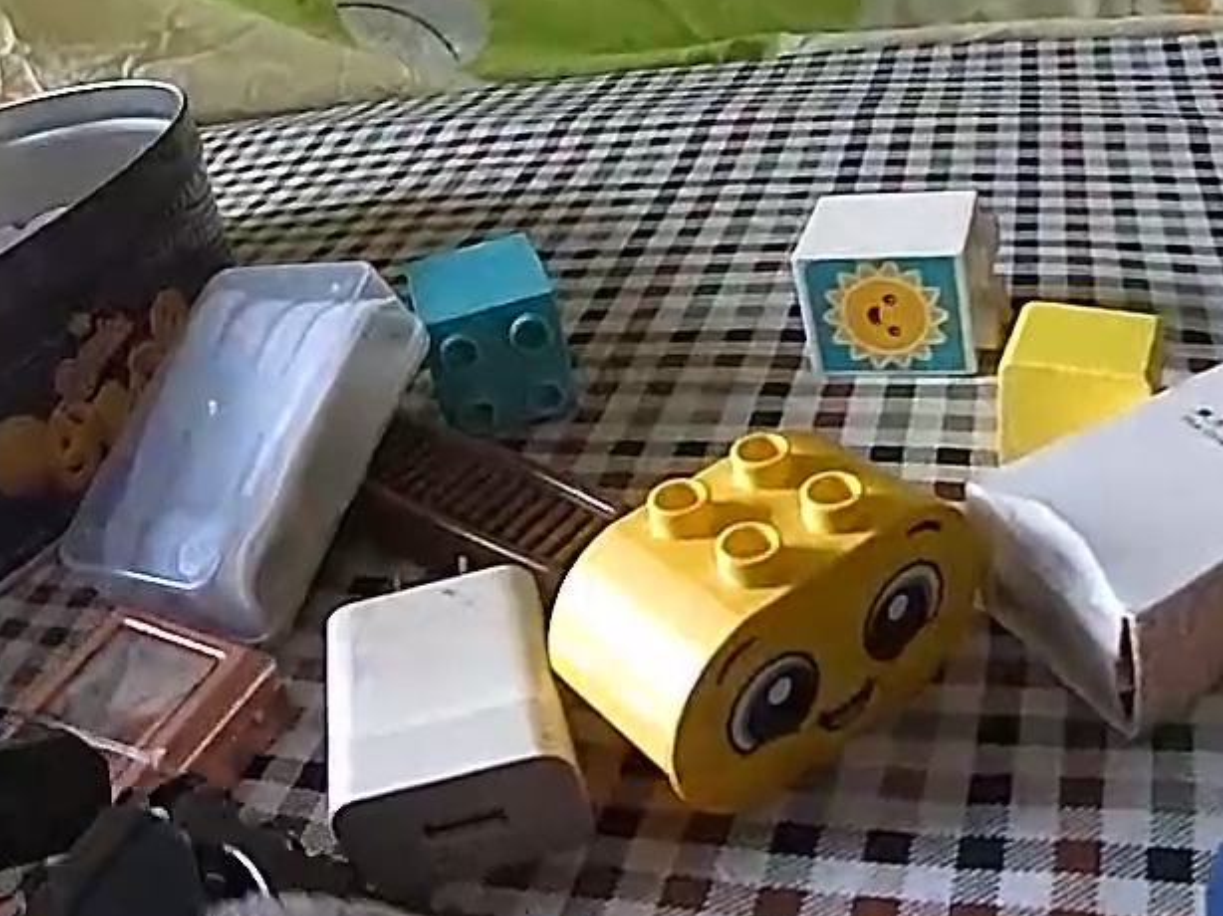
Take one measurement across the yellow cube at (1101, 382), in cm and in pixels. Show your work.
Real size ≈ 3.1 cm
Edge pixels: (996, 382), (1160, 382)
Size in pixels = 1160 - 996 = 164 px
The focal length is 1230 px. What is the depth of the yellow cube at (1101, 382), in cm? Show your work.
Depth = focal length × real size / size in pixels = 1230 × 3.1 / 164 = 23.2 cm
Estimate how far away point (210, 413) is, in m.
0.236
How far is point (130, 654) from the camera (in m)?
0.219
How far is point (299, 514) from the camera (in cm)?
22.3
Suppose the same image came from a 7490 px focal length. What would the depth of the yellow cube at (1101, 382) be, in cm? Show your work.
Depth = focal length × real size / size in pixels = 7490 × 3.1 / 164 = 141.6 cm
